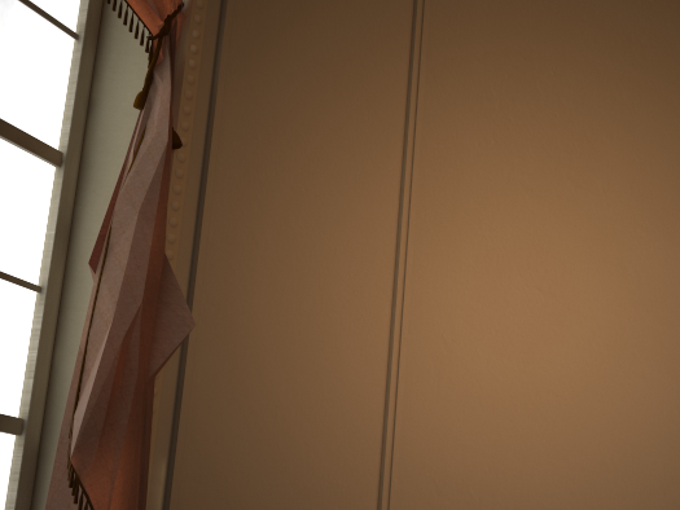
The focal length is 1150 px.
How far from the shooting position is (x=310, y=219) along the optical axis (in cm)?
301

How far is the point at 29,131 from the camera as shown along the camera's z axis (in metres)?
2.71

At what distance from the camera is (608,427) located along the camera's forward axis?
3.47 meters

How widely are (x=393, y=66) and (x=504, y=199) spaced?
20.8 inches

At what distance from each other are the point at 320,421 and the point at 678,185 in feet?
5.33

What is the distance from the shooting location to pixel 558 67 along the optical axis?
3.70 metres

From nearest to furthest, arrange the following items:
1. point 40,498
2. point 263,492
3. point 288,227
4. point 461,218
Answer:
point 40,498
point 263,492
point 288,227
point 461,218

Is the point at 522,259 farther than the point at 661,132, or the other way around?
the point at 661,132

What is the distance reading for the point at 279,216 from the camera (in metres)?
2.94

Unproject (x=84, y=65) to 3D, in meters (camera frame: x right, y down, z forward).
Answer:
(-0.59, -0.44, 2.87)

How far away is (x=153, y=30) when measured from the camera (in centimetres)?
276

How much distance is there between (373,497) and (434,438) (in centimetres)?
27

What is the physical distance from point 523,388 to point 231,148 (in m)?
1.15

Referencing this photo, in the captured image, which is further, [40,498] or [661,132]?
[661,132]

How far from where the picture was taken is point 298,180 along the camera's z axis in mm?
3004

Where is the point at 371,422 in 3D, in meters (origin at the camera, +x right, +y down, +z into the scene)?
(0.08, 0.44, 3.03)

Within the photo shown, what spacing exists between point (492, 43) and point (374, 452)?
1357 millimetres

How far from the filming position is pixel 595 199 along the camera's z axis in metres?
3.65

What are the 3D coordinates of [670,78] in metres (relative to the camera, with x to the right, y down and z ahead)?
(1.14, -0.62, 3.91)

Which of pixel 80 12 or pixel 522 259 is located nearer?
pixel 80 12

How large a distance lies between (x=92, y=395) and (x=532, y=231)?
160cm

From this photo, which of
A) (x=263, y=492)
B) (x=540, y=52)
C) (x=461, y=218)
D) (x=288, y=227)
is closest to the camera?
(x=263, y=492)

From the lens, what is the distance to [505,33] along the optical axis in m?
3.62
